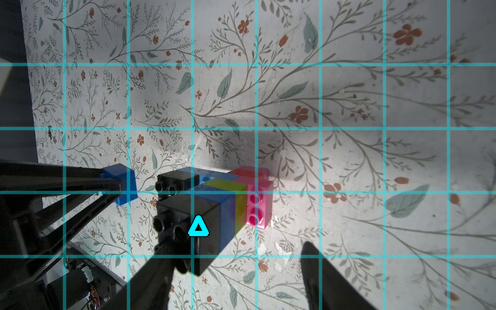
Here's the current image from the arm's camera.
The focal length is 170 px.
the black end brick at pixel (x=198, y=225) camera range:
3.4 inches.
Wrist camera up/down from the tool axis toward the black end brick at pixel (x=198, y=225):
Up.
